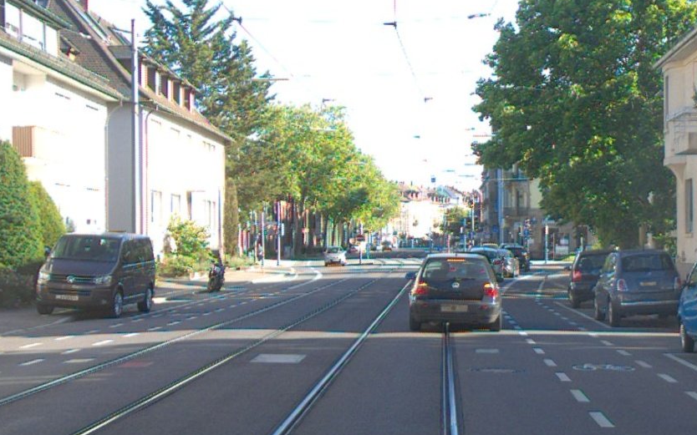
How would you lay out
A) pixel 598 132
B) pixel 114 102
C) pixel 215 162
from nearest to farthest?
pixel 598 132
pixel 114 102
pixel 215 162

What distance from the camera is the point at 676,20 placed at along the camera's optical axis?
42455 mm

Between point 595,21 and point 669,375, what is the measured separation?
30.3m

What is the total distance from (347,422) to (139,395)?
11.0 feet

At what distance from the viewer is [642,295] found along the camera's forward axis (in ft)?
87.8

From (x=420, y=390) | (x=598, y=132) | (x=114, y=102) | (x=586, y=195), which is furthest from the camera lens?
(x=114, y=102)

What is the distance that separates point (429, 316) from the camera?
2399cm

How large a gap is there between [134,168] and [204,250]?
6.55m

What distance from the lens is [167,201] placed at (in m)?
65.7

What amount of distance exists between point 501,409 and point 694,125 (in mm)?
23164

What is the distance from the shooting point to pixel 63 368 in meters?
18.1

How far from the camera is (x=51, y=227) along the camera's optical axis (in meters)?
39.7

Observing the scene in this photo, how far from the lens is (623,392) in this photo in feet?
47.3

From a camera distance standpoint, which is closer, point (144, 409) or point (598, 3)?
point (144, 409)

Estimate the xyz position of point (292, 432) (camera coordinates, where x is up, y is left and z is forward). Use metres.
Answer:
(-1.75, 0.47, 11.56)

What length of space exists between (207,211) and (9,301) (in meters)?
41.3

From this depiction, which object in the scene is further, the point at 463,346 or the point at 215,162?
the point at 215,162

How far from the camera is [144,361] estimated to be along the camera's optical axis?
733 inches

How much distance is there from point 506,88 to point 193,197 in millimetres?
28008

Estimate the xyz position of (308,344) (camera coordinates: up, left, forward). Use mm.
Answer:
(-1914, 618, 21401)

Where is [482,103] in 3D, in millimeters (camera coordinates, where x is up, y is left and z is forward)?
(3853, -4740, 47459)

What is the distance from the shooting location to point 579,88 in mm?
42716
